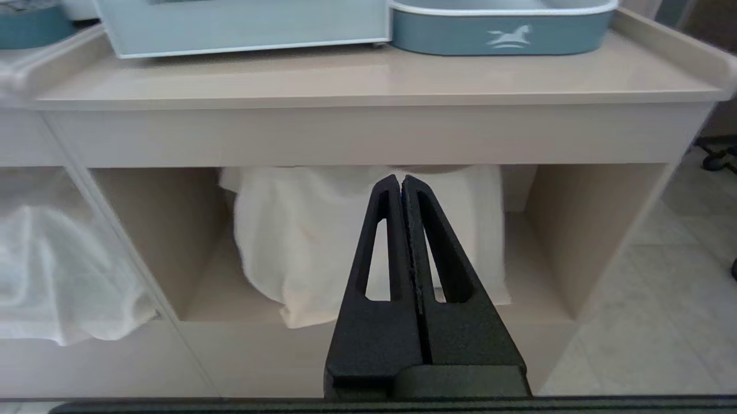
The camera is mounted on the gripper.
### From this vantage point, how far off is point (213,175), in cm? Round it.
Roughly 91 cm.

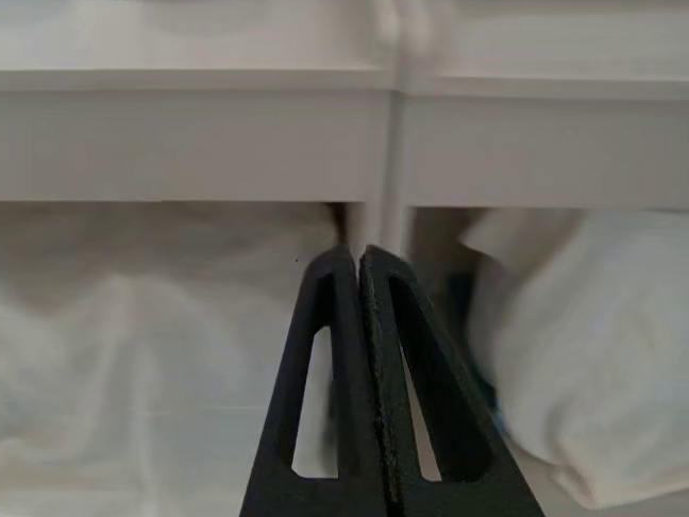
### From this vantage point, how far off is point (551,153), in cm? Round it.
Roughly 49 cm.

